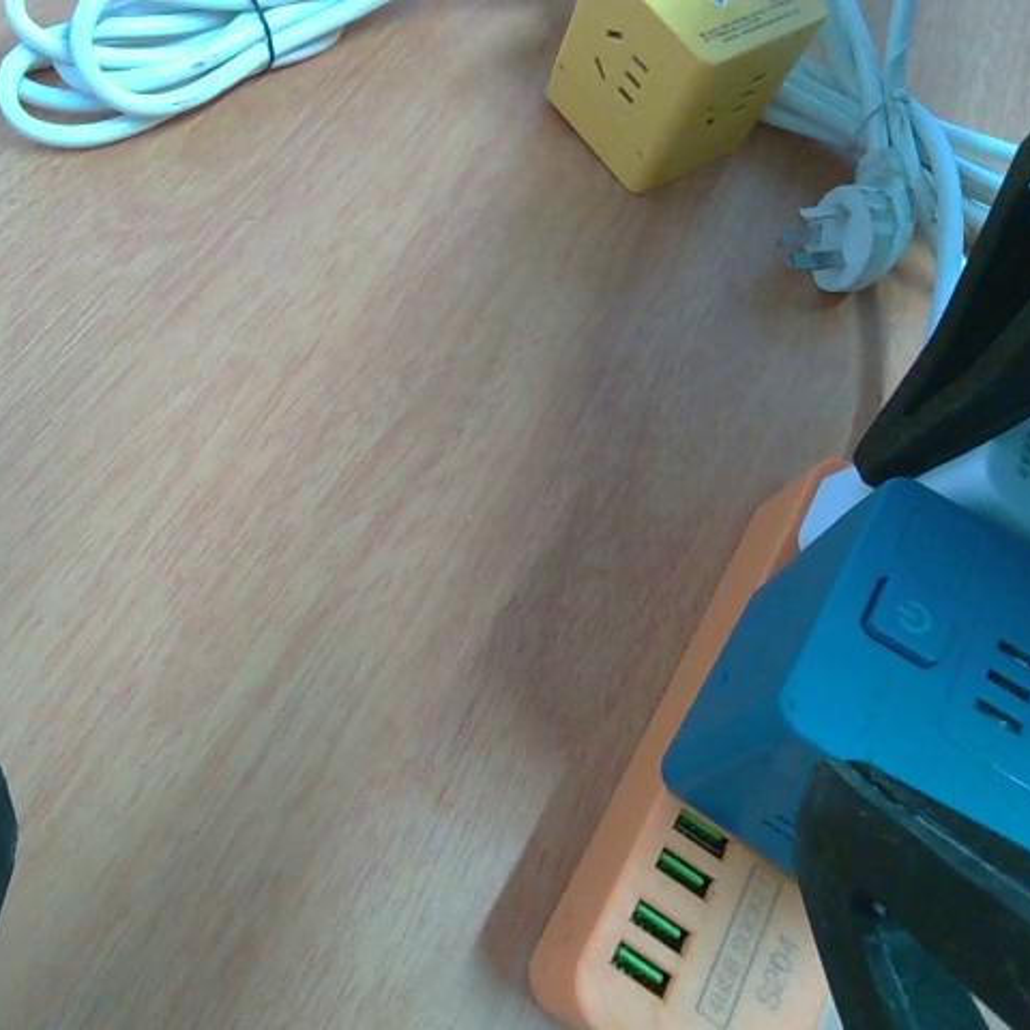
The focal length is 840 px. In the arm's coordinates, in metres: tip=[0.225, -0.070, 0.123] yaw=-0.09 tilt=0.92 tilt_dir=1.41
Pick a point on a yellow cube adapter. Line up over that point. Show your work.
Yellow cube adapter: at (666, 84)
Where the gripper would land: (359, 870)
Error right in the picture: about 0.089 m
Error up in the picture: about 0.234 m
Picture right, in the arm's axes = (cos(yaw), sin(yaw)) = (cos(-0.09), sin(-0.09)) = (0.996, -0.090)
Picture up, in the arm's axes = (-sin(yaw), cos(yaw)) = (0.090, 0.996)
Move = error right * picture right + error up * picture up = 0.089 * (0.996, -0.090) + 0.234 * (0.090, 0.996) = (0.110, 0.225) m
Target = tip + move = (0.225, -0.070) + (0.110, 0.225) = (0.335, 0.155) m
Length of the move = sqrt(0.110^2 + 0.225^2) = 0.250 m
Already lined up (within 0.02 m)? 0.250 >= 0.02, so no
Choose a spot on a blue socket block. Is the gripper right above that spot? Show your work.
Blue socket block: at (917, 649)
Where the gripper would land: (359, 870)
Error right in the picture: about 0.090 m
Error up in the picture: about 0.031 m
Picture right, in the arm's axes = (cos(yaw), sin(yaw)) = (cos(-0.09), sin(-0.09)) = (0.996, -0.090)
Picture up, in the arm's axes = (-sin(yaw), cos(yaw)) = (0.090, 0.996)
Move = error right * picture right + error up * picture up = 0.090 * (0.996, -0.090) + 0.031 * (0.090, 0.996) = (0.092, 0.023) m
Target = tip + move = (0.225, -0.070) + (0.092, 0.023) = (0.317, -0.047) m
Length of the move = sqrt(0.092^2 + 0.023^2) = 0.095 m
Lined up (within 0.02 m)? 0.095 >= 0.02, so no
